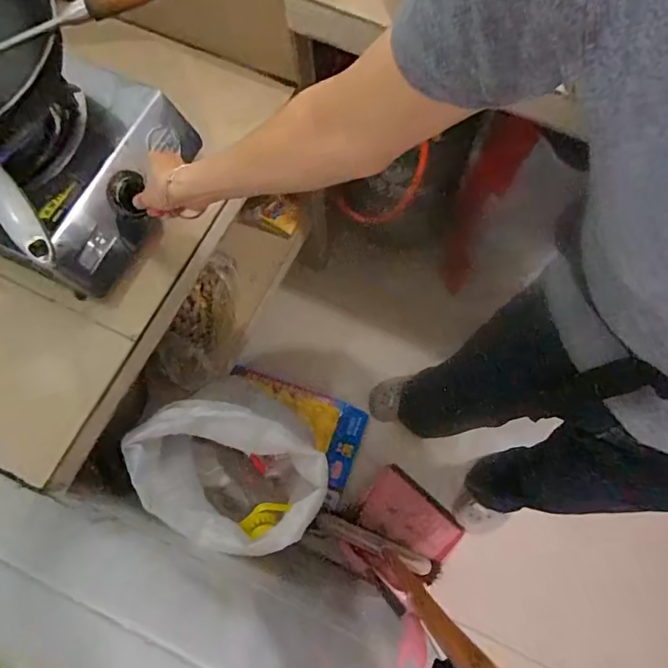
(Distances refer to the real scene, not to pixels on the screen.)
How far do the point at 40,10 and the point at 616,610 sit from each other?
163.1 cm

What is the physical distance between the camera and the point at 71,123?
67.6cm

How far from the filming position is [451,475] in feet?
4.014

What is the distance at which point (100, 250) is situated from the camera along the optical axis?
0.660 meters

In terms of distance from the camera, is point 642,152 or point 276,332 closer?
point 642,152

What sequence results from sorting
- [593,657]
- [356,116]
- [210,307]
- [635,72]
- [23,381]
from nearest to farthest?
1. [635,72]
2. [356,116]
3. [23,381]
4. [210,307]
5. [593,657]

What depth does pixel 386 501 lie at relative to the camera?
118.6 cm

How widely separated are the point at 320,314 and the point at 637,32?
1.163 m

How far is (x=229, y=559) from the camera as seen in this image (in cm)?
69.7

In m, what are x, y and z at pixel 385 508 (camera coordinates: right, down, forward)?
(0.128, 0.434, 1.177)

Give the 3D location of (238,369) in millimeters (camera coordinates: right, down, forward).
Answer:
(-231, 91, 1192)

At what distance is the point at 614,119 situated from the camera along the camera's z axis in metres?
0.225

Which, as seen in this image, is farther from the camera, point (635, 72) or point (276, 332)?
point (276, 332)

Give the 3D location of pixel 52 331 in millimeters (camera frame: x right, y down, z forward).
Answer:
(-450, -1, 798)

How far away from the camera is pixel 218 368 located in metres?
1.008

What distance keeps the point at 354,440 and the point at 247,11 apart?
35.26 inches

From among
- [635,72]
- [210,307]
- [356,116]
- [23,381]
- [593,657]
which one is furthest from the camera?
[593,657]

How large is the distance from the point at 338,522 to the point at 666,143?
105.9 centimetres

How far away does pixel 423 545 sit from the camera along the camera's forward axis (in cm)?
116.9

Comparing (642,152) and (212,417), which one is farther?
(212,417)

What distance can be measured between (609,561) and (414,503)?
1.845ft

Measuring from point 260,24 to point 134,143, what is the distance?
0.245 metres

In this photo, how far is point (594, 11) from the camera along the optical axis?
20.3cm
